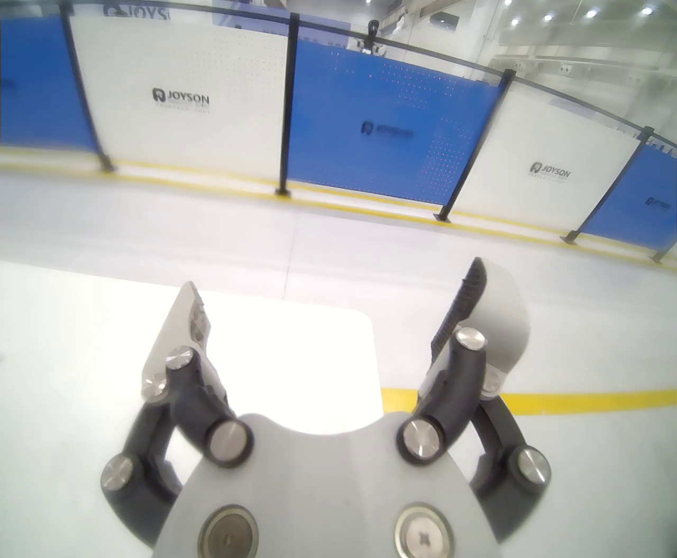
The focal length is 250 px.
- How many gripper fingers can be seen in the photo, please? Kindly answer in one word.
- Two
- Which would the camera see as farther away: the table at (79, 316) or the spot at (262, 217)?
- Depth comparison of the table at (79, 316) and the spot at (262, 217): the farther is the spot at (262, 217).
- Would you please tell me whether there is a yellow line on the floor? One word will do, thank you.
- Yes
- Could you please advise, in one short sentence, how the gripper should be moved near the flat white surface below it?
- Lower it slowly and stop before the fingertips press hard against the surface.
